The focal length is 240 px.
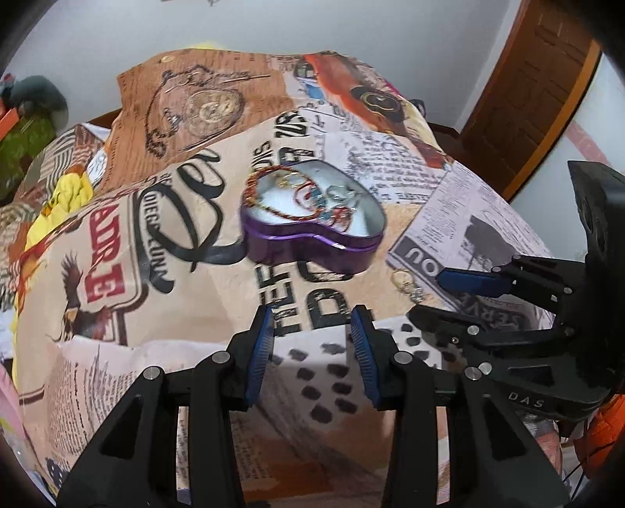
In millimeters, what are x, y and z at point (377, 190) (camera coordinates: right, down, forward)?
(65, -63, 234)

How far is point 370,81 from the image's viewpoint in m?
0.547

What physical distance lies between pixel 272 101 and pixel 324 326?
40.6 centimetres

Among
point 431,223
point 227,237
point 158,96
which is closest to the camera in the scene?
point 227,237

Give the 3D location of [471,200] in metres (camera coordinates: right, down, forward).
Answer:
(0.203, -0.066, 0.255)

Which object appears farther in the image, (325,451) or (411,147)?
(411,147)

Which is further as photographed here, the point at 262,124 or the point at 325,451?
the point at 262,124

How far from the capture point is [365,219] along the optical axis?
166 millimetres

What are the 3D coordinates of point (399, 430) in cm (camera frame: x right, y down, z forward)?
(2.3, 4.8, 4.9)

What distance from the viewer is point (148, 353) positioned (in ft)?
0.361

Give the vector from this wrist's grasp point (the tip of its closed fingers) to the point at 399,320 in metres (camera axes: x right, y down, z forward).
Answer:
(0.056, 0.010, 0.015)

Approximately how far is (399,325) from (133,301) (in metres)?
0.188

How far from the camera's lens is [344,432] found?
3.62 inches

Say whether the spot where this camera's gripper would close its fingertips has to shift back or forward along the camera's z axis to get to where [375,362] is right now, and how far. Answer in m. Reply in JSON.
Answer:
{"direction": "back", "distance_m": 0.051}

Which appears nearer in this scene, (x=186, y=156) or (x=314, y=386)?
(x=314, y=386)

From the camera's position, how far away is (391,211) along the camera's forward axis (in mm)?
216

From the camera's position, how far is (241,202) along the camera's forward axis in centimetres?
15.1

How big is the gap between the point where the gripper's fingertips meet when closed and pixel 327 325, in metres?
0.013

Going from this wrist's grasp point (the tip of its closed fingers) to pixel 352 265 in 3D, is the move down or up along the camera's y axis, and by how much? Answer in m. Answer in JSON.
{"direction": "up", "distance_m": 0.026}

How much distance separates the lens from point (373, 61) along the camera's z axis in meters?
1.122

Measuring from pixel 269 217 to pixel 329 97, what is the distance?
48.3 centimetres

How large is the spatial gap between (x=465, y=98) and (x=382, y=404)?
2.346m

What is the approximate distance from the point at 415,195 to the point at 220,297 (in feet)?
0.703

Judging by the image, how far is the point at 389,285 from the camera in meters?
0.168

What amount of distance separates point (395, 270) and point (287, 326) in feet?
0.312

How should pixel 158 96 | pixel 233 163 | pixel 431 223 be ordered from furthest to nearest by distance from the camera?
pixel 158 96
pixel 233 163
pixel 431 223

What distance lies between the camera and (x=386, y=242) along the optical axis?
0.194 metres
